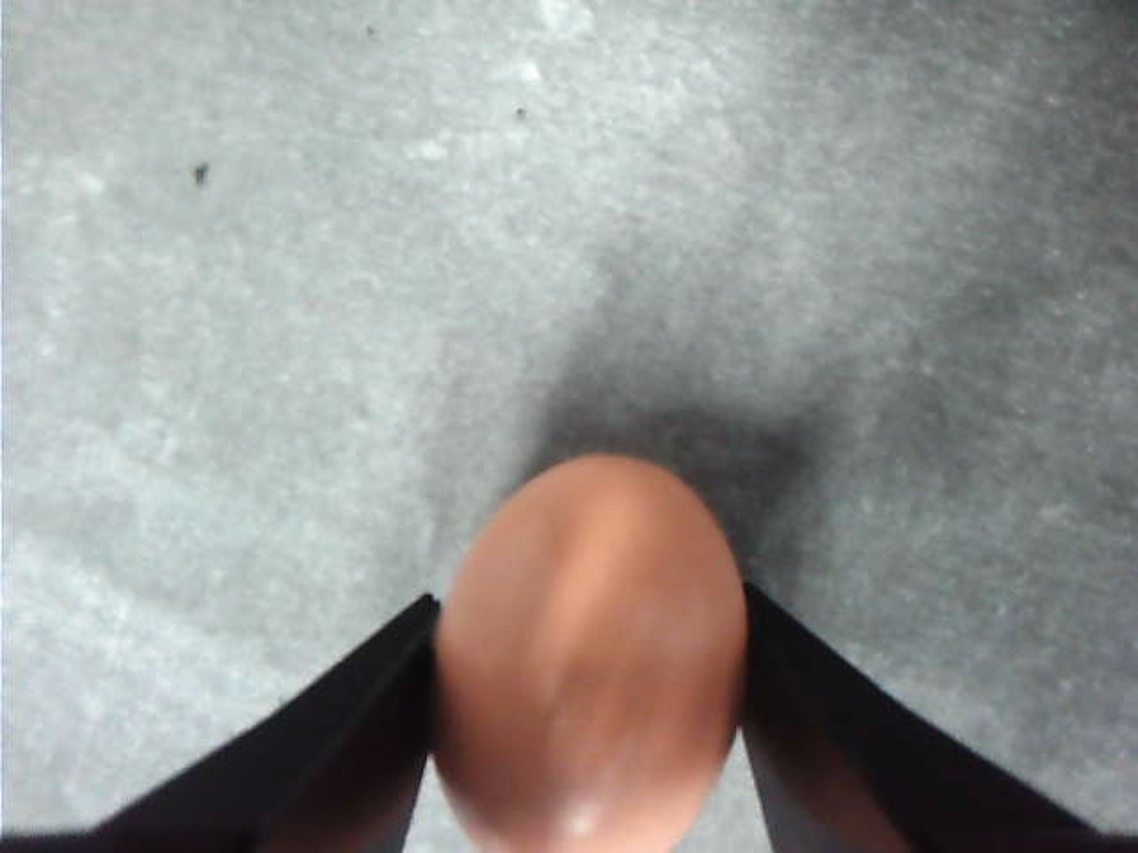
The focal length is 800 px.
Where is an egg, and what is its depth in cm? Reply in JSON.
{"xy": [591, 635], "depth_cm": 9.0}
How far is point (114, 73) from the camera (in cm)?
14.6
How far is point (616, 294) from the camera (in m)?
0.13
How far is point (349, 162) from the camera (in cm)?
13.8
